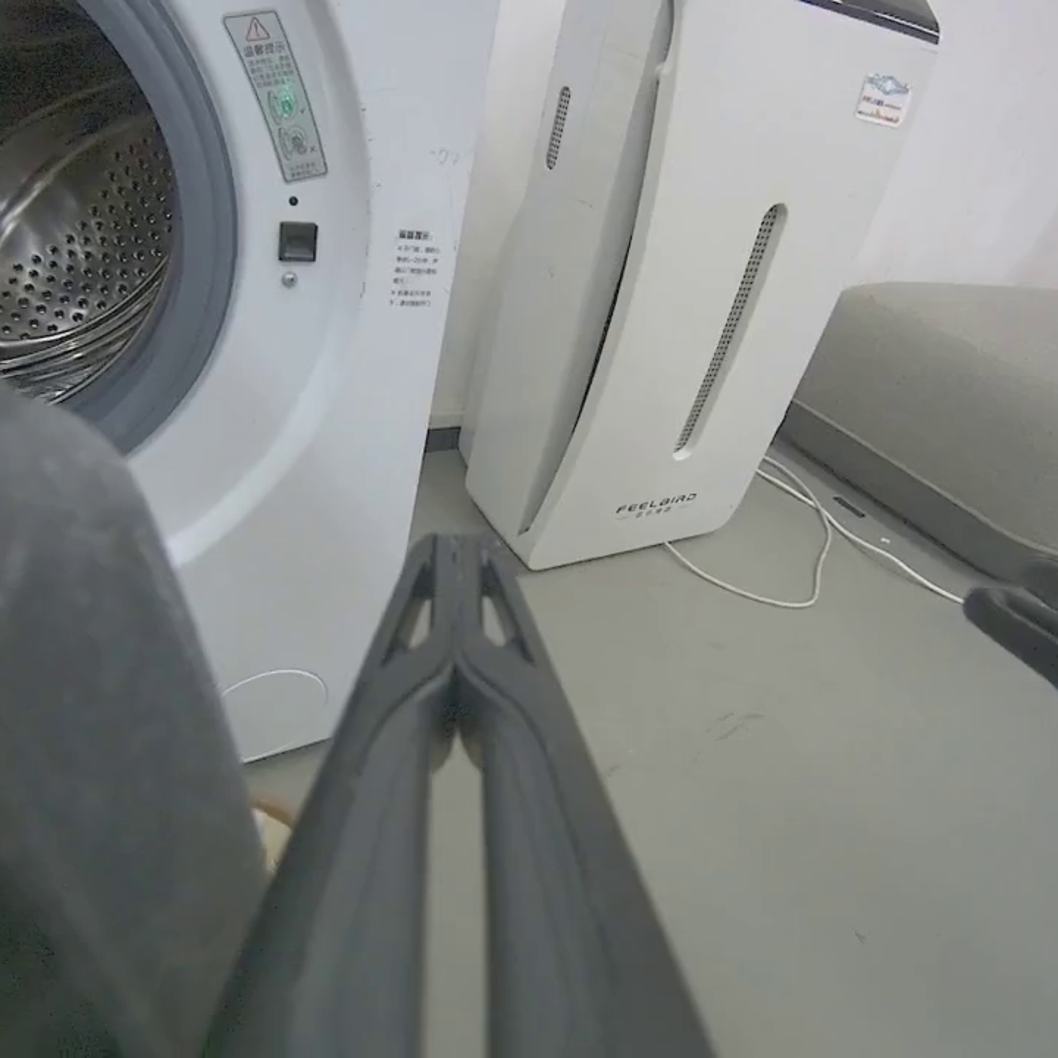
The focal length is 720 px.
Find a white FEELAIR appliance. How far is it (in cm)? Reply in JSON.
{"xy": [710, 159], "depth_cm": 67.1}
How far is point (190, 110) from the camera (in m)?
0.353
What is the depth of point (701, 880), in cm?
66.6
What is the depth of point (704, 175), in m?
0.678
